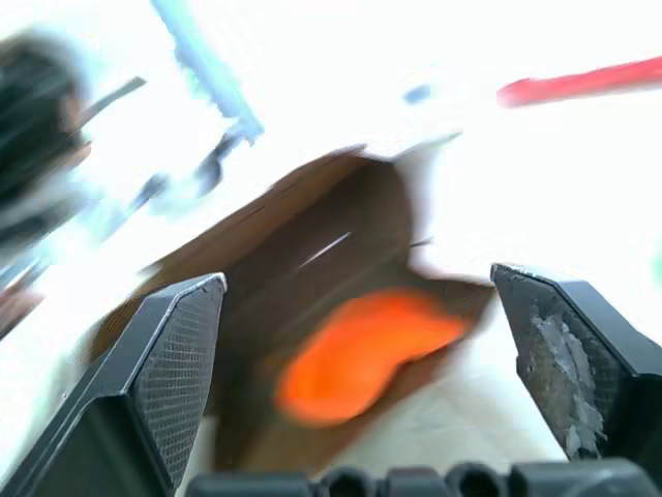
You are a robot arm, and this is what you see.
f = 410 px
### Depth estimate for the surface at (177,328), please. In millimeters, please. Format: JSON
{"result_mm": 75}

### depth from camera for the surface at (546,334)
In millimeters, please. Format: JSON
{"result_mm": 77}

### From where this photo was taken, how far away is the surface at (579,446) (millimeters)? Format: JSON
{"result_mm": 69}

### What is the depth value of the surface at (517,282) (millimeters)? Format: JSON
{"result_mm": 90}

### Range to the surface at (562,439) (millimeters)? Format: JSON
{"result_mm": 74}

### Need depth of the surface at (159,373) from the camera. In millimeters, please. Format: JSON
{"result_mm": 67}

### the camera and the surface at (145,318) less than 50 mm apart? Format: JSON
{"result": false}

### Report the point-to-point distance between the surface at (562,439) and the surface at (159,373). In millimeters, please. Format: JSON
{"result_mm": 72}

